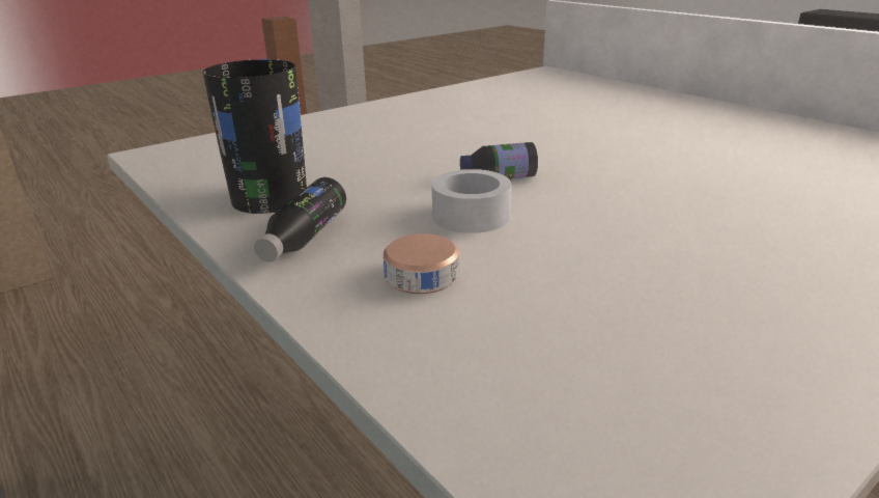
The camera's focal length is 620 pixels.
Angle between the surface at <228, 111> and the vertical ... 1 degree
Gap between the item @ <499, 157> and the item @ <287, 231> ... 0.195 m
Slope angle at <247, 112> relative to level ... 89 degrees
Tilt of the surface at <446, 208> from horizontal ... 90 degrees
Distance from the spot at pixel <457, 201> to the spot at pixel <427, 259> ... 0.144 m
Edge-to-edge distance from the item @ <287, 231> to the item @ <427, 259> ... 0.108 m
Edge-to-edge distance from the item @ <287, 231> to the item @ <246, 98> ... 0.032 m
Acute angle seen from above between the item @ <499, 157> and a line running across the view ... 12 degrees
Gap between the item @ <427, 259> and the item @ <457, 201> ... 0.079 m
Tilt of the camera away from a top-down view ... 63 degrees
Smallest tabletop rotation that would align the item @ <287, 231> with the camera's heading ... 17 degrees
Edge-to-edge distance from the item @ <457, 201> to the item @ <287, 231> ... 0.117 m
